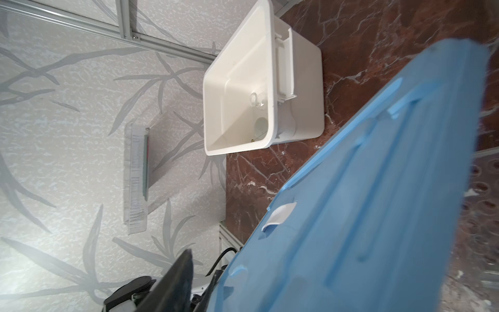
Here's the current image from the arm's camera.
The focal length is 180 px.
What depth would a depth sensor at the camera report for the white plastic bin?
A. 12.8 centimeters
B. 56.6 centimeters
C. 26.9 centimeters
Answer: B. 56.6 centimeters
